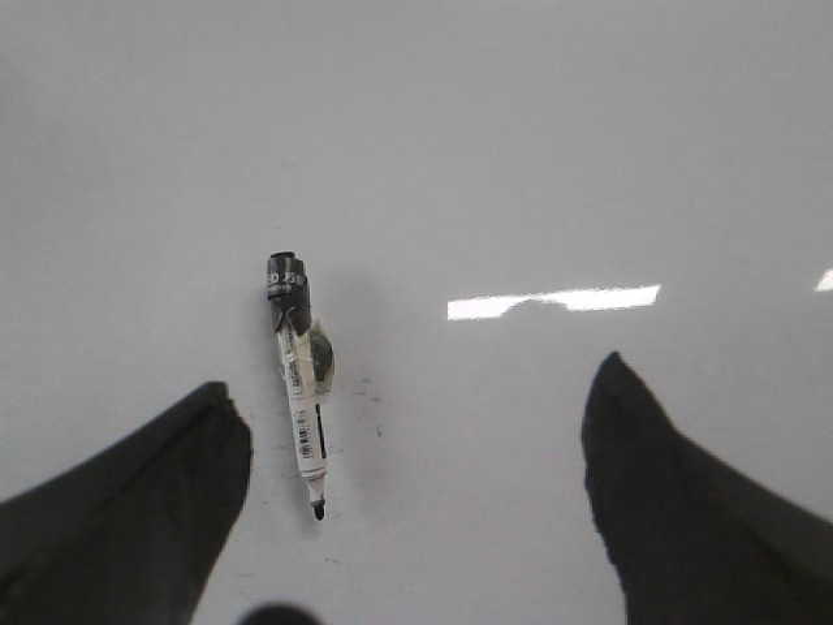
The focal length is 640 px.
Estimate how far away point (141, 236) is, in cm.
35.5
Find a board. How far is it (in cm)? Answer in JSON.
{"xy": [521, 156], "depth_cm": 36.6}
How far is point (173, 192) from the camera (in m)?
0.36
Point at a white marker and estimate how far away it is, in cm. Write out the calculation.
Position in the image: (301, 378)
Endpoints: (287, 251), (326, 469)
Apparent size = sqrt((326 - 287)^2 + (469 - 251)^2) = 221 px
Actual size ≈ 11.4 cm
Distance from the camera = focal length * actual size / apparent size = 640 * 11.4 / 221 = 33.0 cm
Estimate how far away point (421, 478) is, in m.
0.35
